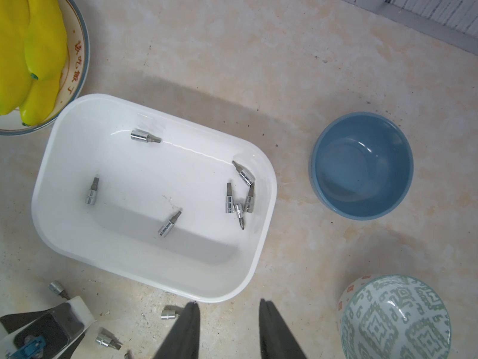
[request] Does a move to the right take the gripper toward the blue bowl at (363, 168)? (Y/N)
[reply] Y
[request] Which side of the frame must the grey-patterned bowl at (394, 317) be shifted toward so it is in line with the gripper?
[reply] left
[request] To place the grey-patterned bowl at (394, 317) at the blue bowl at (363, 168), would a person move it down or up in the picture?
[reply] up
